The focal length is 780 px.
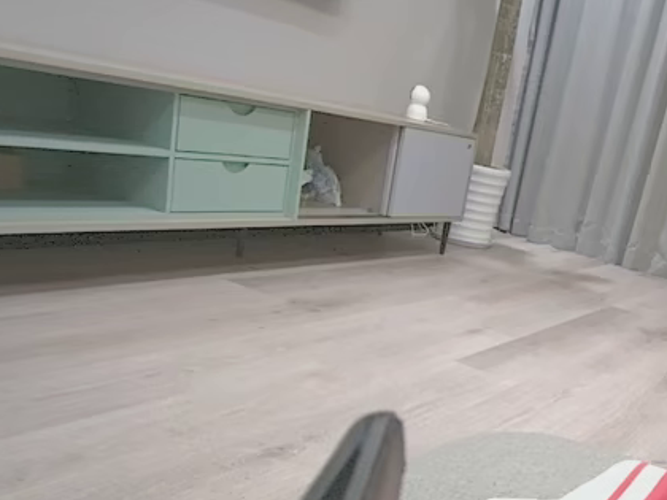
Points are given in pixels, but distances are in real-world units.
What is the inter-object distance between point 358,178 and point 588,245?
5.048 ft

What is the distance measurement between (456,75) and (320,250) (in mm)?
1184

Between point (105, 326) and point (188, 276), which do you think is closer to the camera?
point (105, 326)

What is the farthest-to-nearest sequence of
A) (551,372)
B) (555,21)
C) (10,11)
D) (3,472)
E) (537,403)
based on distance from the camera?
(555,21), (10,11), (551,372), (537,403), (3,472)

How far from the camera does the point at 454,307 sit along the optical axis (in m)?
2.353

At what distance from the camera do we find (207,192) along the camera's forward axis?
7.102ft

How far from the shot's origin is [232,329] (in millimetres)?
1851

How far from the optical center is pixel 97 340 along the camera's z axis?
1679mm

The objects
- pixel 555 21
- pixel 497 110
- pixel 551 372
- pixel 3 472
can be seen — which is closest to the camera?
pixel 3 472

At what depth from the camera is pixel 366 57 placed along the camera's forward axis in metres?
3.048

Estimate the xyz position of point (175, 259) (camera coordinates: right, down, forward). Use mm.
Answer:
(-430, 37, 2428)

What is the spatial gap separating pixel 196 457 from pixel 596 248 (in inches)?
117.25

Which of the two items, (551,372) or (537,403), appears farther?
(551,372)

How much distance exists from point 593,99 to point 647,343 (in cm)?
185.2

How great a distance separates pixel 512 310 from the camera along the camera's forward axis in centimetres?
242.2

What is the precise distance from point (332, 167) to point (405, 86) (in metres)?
0.621

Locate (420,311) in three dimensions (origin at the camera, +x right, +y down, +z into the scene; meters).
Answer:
(0.243, 0.174, 2.250)

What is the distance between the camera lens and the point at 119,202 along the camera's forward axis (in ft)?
6.998

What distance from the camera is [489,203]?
338.8cm

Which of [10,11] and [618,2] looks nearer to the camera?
[10,11]

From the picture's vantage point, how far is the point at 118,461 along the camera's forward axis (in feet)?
3.948

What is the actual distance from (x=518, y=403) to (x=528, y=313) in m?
0.837

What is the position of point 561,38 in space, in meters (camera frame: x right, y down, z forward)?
(1.111, -1.050, 3.868)
